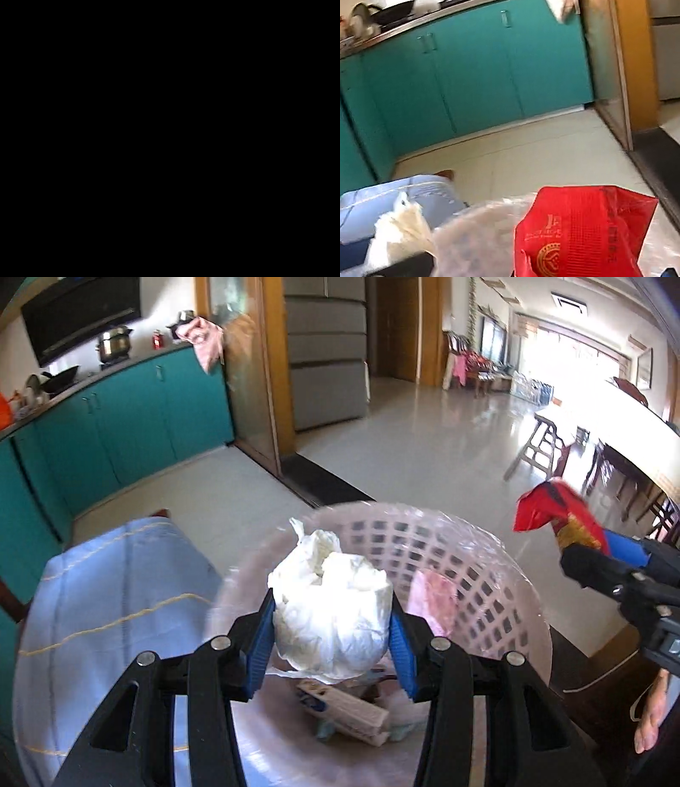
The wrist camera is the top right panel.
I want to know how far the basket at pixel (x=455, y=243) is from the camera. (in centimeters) about 31.5 cm
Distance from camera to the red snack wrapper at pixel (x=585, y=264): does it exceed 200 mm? no
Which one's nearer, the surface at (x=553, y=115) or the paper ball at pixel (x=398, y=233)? the paper ball at pixel (x=398, y=233)
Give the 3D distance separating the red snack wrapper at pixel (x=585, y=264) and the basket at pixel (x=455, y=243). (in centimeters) about 23.6 cm
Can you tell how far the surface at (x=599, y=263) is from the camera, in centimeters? about 10.2 cm
